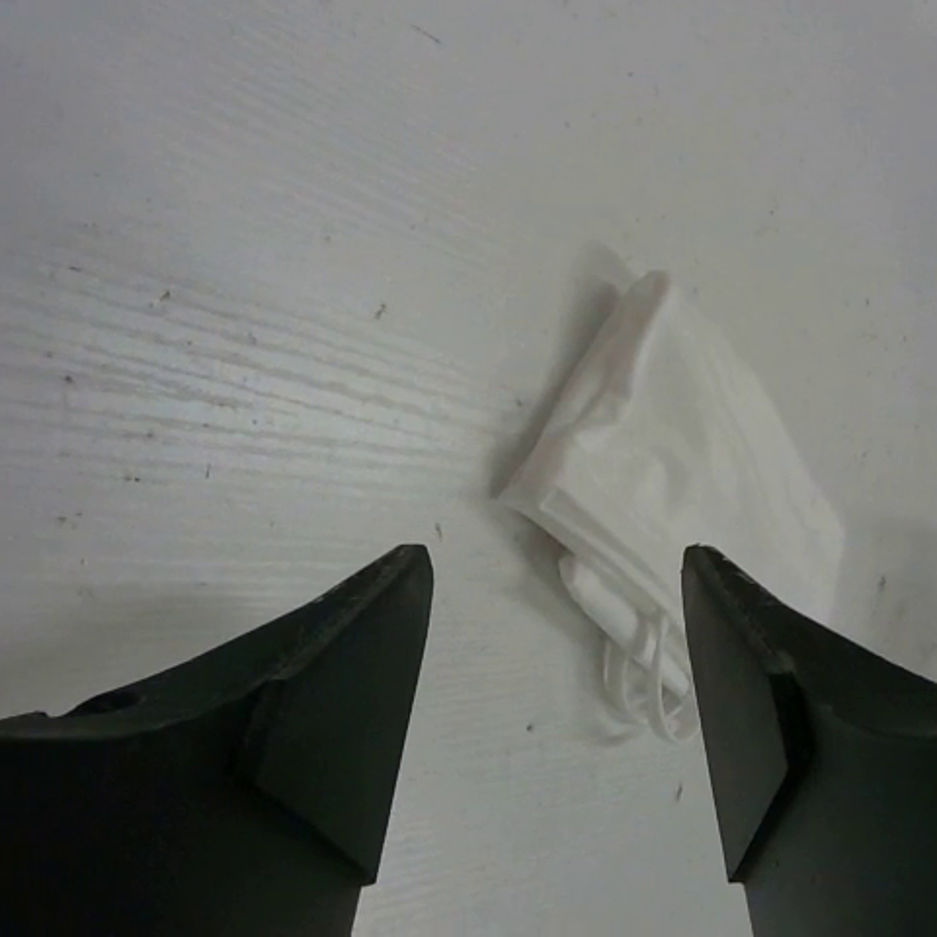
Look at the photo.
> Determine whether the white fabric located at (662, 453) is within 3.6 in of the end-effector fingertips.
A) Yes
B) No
B) No
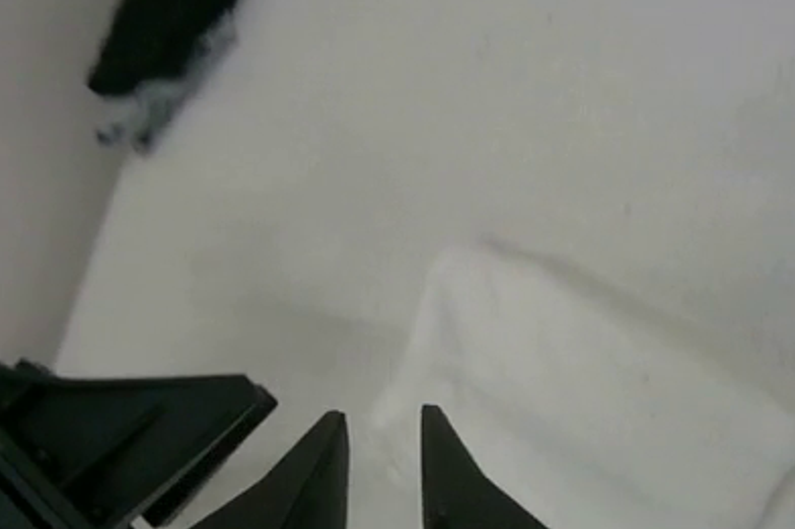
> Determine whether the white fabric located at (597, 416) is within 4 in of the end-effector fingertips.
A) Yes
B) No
B) No
